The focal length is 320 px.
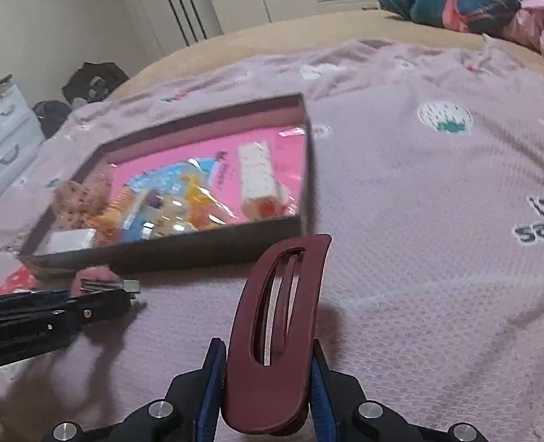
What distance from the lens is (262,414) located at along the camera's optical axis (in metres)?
0.086

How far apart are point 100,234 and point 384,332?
10.42 inches

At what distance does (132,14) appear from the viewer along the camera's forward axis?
2619 mm

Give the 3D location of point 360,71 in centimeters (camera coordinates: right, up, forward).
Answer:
(14.1, 24.4, 46.3)

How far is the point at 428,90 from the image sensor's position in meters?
0.359

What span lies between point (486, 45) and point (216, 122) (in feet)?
1.881

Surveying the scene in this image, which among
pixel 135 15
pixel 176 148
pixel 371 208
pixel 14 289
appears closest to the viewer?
pixel 371 208

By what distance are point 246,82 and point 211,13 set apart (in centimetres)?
287.6

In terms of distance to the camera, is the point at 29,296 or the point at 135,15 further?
the point at 135,15

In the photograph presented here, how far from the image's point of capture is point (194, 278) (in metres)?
0.226

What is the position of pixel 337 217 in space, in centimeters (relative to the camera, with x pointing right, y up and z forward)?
(4.8, 0.3, 23.5)

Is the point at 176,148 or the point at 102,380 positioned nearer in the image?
the point at 102,380

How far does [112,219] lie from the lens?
0.923 ft

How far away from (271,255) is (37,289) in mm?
285

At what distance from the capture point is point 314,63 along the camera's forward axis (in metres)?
0.519

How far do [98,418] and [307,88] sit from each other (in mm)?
458

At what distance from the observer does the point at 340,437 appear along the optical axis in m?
0.063

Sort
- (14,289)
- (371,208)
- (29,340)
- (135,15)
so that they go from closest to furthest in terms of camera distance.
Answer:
(29,340), (371,208), (14,289), (135,15)

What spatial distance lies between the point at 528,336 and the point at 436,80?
37.8 centimetres

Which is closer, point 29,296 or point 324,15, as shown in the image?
point 29,296

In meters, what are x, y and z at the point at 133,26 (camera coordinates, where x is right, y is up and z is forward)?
(-1.397, 2.100, 2.688)

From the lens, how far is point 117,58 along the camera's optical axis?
2.466 meters

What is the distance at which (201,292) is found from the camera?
21.5cm
